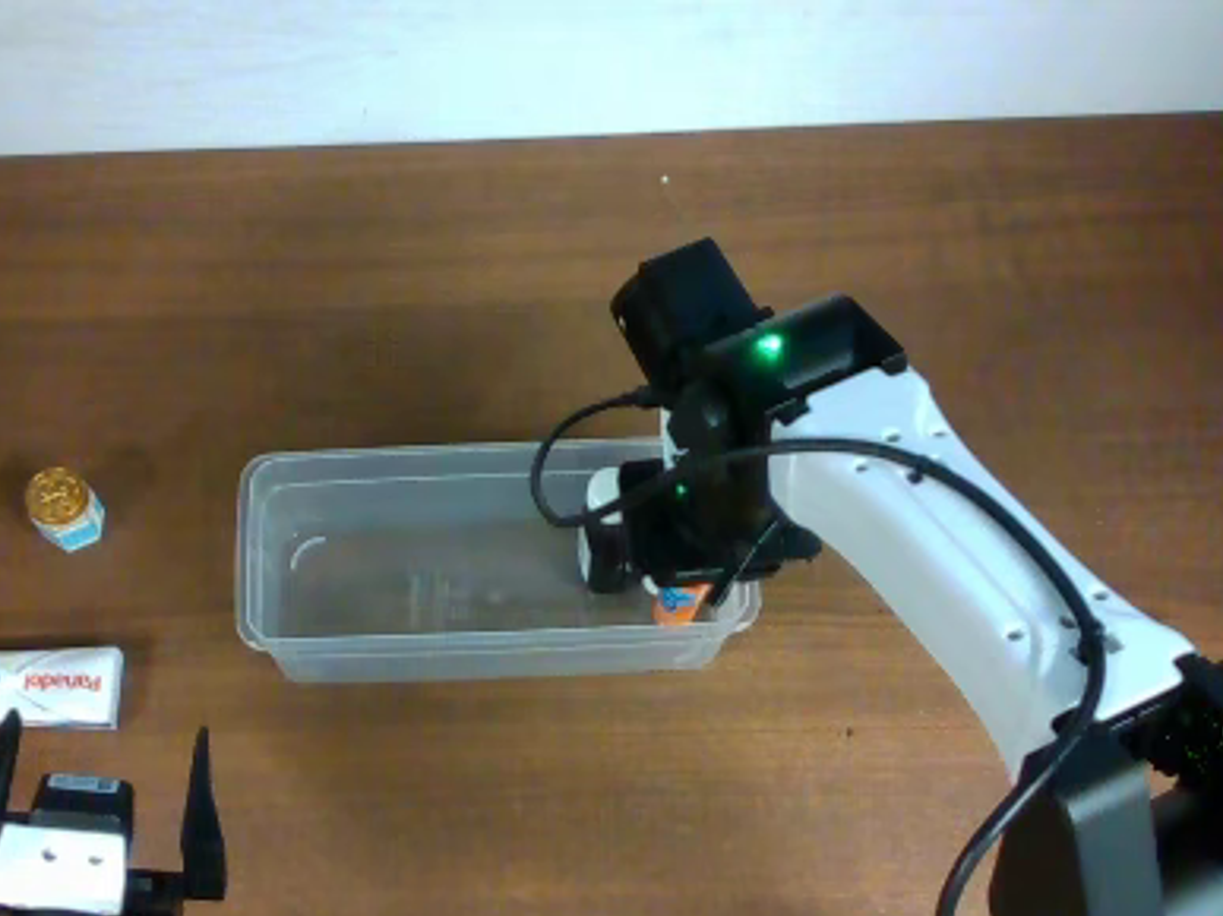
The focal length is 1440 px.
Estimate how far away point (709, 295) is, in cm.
67.3
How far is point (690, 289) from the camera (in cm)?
67.3
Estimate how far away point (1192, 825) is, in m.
0.502
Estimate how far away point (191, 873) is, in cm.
72.4
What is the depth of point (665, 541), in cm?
76.6
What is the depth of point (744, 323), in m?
0.669
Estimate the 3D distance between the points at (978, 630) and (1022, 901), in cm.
9.7
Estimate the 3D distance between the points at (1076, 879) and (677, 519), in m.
0.333
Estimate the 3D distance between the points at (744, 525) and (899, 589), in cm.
17.2
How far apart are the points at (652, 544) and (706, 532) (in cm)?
3.7
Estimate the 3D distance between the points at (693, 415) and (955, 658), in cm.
15.5
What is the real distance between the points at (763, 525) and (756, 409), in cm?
14.5
